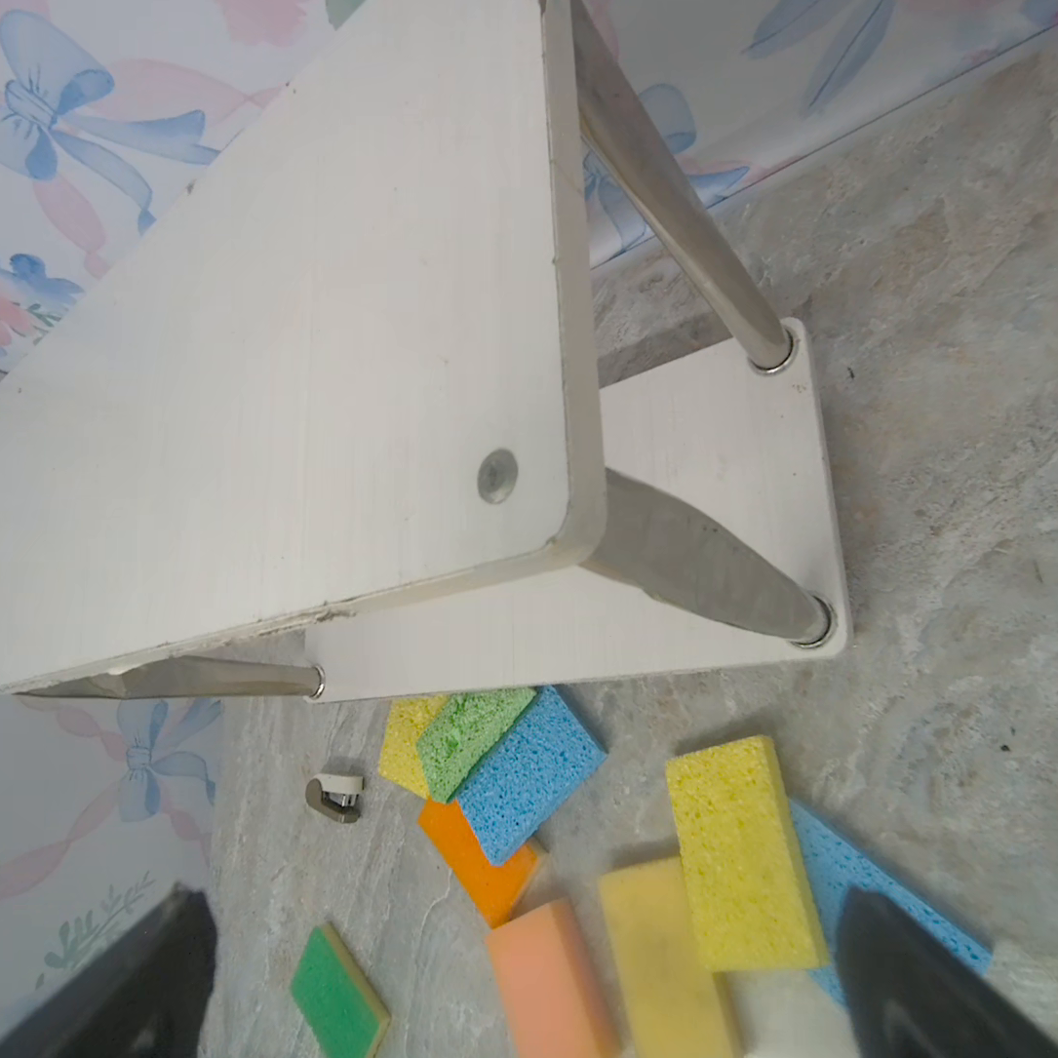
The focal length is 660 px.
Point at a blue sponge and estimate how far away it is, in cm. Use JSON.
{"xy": [545, 755], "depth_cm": 51.5}
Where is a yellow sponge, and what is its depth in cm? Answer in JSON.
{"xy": [740, 852], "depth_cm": 40.8}
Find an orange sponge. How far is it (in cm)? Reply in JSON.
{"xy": [565, 1038], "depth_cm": 45.6}
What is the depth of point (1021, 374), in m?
0.385
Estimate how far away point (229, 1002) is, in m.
0.739
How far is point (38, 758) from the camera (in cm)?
74.0
